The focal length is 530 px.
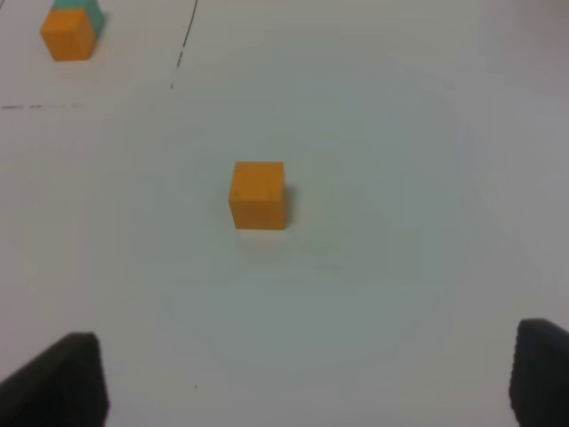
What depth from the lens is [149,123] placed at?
53.3 cm

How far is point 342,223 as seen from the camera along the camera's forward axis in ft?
1.435

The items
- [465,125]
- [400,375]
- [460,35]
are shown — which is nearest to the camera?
[400,375]

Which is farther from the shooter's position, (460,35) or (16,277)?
(460,35)

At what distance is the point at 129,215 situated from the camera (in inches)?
18.09

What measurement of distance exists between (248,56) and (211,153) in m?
0.151

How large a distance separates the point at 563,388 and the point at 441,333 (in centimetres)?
28.4

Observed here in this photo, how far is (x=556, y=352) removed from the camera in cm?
10.0

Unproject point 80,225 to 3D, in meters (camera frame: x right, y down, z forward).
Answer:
(-0.171, 0.007, 0.456)

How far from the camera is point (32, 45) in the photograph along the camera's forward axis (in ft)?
2.076

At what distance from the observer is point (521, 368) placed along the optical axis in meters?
0.115

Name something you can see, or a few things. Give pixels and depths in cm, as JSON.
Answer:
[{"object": "orange cube", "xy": [259, 194], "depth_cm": 41.0}]

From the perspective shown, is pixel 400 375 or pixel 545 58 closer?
pixel 400 375

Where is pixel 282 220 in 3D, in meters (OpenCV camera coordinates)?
(0.000, 0.003, 0.428)

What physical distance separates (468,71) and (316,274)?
285mm

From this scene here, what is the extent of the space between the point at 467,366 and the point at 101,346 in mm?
252

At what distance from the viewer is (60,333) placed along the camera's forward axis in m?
0.393

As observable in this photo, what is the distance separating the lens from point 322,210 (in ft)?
1.469
